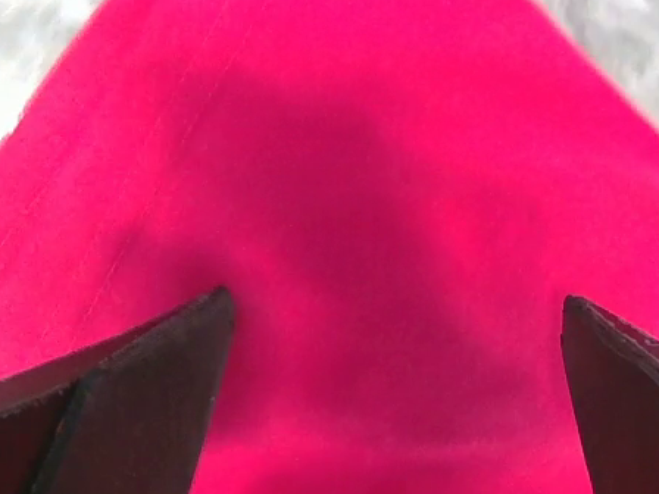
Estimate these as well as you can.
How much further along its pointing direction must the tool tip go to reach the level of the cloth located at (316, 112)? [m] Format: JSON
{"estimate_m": 0.030}
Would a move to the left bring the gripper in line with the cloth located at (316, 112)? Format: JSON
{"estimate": true}
